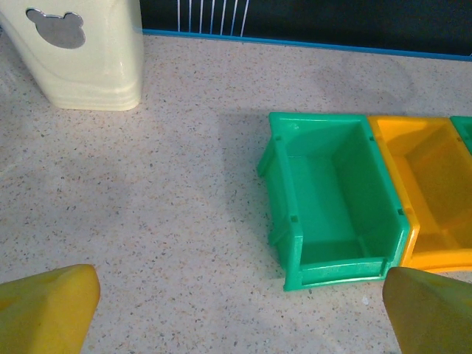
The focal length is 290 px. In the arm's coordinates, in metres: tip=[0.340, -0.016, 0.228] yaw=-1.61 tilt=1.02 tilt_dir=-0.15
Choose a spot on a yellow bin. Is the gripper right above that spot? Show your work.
Yellow bin: at (426, 156)
Where the gripper would land: (199, 324)
Gap right in the image ≈ 0.286 m
Gap up in the image ≈ 0.205 m
Image right, in the arm's axes = (cos(yaw), sin(yaw)) = (cos(-1.61), sin(-1.61)) = (-0.039, -0.999)
Image up, in the arm's axes = (-sin(yaw), cos(yaw)) = (0.999, -0.039)
Move = gap right × image right + gap up × image up = 0.286 × (-0.039, -0.999) + 0.205 × (0.999, -0.039) = (0.194, -0.294) m
New position = tip + move = (0.340, -0.016) + (0.194, -0.294) = (0.534, -0.310) m
Length of the move = √(0.194² + (-0.294)²) = 0.352 m
Lined up (within 0.02 m)? 0.352 ≥ 0.02, so no
